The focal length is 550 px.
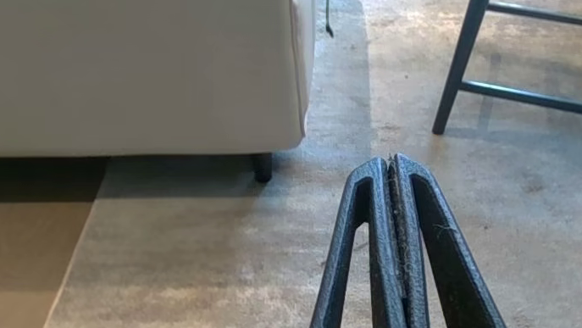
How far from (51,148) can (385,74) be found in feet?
2.491

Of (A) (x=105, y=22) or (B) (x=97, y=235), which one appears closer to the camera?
(A) (x=105, y=22)

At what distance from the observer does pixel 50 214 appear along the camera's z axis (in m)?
1.131

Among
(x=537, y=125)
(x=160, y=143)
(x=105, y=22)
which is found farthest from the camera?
(x=537, y=125)

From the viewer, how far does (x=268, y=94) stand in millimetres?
896

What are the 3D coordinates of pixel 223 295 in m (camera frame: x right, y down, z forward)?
(-0.116, 0.229, 0.951)

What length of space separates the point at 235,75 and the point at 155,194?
37.4 cm

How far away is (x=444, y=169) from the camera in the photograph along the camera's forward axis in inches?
43.06

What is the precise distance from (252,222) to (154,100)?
29.4 cm

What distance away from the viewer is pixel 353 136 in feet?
3.935

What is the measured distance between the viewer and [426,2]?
1.564m

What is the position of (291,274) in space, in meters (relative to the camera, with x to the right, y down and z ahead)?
(0.002, 0.197, 0.968)

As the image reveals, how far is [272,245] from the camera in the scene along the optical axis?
3.329 ft

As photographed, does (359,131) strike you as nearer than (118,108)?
No

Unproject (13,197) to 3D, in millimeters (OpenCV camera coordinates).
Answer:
(-566, 71, 1175)

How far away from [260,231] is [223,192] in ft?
0.431

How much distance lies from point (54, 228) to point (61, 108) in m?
0.280

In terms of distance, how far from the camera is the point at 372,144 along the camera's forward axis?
1.168m

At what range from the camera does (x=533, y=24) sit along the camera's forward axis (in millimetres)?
1453

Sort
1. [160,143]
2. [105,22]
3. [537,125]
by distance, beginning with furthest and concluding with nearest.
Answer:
[537,125]
[160,143]
[105,22]

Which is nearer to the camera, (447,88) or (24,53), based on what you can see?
(24,53)

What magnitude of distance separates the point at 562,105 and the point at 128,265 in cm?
88.3

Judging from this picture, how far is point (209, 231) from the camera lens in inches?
41.40
